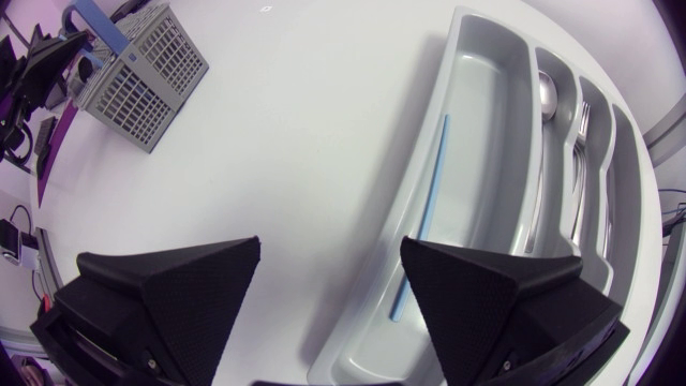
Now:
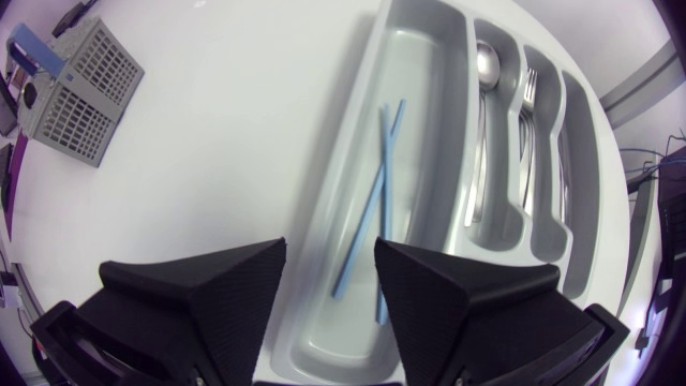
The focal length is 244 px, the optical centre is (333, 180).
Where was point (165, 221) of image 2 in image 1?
[215, 218]
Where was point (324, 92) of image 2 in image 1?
[393, 110]
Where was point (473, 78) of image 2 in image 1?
[536, 106]
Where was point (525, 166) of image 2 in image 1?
[576, 201]
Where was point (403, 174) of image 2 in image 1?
[466, 198]
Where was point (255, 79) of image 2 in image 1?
[324, 89]
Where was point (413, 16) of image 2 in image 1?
[478, 41]
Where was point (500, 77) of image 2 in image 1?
[556, 108]
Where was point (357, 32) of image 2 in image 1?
[425, 53]
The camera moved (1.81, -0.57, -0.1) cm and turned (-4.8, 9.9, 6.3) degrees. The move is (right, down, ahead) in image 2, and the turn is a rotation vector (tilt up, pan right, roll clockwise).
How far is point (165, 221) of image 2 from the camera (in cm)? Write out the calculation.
Match in image 1: (215, 218)
Lens distortion: too large to triangulate
Depth by eye ≈ 18.3 cm
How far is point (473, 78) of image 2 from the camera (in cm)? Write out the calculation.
Match in image 1: (536, 106)
Lens distortion: too large to triangulate
Depth by eye ≈ 15.6 cm
